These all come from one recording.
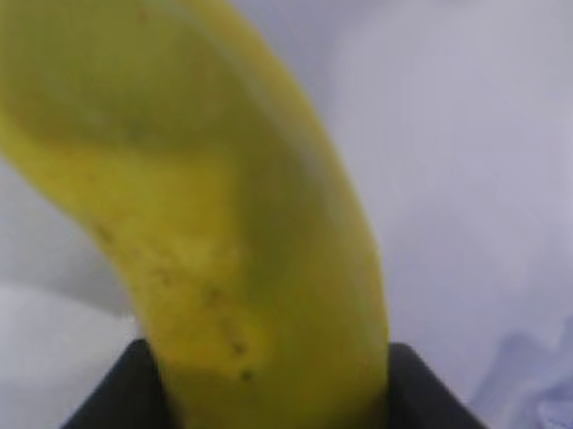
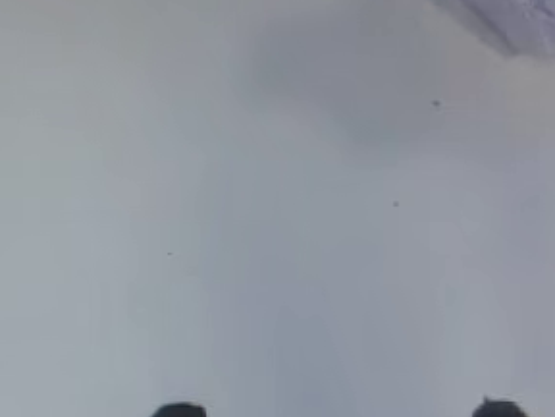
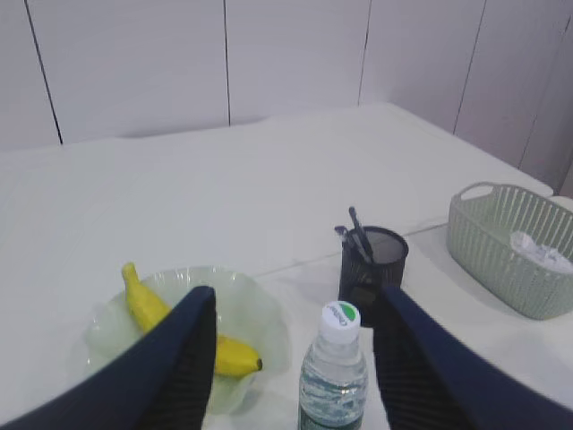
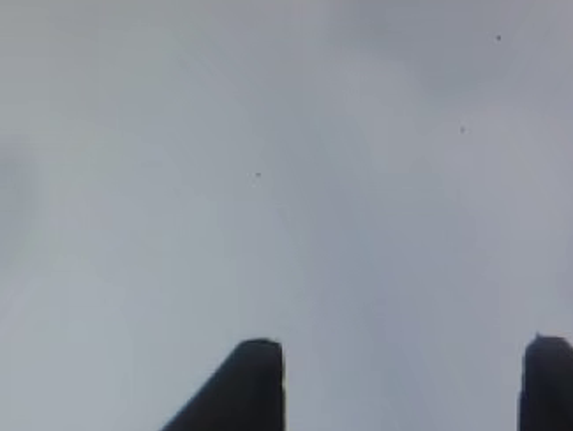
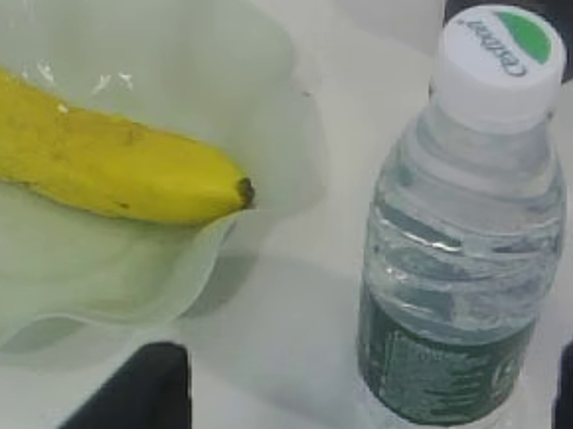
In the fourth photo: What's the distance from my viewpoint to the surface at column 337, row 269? 330 mm
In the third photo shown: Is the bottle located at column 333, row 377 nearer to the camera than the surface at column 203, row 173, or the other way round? the bottle located at column 333, row 377
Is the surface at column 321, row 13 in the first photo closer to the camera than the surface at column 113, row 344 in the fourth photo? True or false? true
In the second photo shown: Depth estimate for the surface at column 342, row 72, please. 339 mm
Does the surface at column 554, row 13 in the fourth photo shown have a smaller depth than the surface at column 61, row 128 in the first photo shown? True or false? false
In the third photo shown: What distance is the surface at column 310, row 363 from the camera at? 365 mm
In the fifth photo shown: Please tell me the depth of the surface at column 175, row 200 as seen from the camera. 381 mm
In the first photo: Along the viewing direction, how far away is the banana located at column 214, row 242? 87 mm
